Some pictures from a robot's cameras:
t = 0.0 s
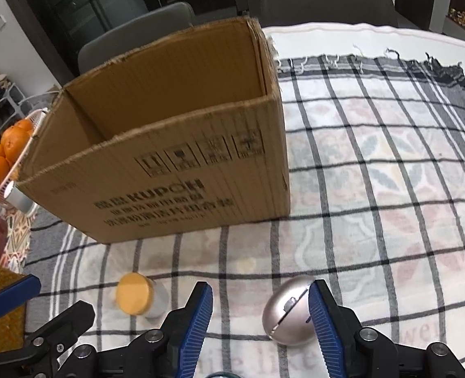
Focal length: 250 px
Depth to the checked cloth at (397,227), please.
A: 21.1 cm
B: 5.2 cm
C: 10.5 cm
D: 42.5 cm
A
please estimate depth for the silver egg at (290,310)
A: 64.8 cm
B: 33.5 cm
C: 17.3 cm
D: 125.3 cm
C
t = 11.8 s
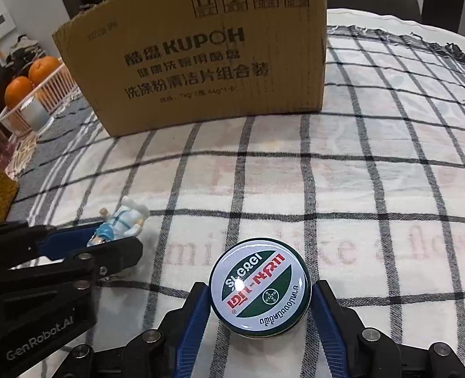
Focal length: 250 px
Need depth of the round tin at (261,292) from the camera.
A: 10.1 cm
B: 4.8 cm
A
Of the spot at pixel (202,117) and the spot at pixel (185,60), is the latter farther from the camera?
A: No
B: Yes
A
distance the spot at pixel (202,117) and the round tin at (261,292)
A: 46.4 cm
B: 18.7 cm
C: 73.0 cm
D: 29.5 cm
B
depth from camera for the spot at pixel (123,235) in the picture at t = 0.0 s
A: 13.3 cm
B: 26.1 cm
B
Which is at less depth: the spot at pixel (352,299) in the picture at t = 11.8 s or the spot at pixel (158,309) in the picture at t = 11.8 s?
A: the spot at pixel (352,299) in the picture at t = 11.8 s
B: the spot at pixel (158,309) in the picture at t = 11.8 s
A
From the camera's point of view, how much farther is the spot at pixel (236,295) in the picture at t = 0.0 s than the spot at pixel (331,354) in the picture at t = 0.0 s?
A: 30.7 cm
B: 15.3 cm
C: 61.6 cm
B
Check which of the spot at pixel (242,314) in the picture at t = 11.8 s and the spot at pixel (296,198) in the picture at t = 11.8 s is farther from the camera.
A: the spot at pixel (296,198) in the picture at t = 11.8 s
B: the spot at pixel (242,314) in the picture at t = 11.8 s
A
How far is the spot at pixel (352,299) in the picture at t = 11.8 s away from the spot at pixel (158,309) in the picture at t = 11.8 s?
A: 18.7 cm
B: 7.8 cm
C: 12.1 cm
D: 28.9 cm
C
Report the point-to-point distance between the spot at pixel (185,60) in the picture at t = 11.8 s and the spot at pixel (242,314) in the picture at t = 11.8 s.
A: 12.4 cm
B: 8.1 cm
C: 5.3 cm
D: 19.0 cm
D
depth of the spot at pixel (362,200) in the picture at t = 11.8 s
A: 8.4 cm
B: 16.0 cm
B
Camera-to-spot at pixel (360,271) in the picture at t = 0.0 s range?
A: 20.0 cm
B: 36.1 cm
A
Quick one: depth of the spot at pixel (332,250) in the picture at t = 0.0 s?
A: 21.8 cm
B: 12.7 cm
A
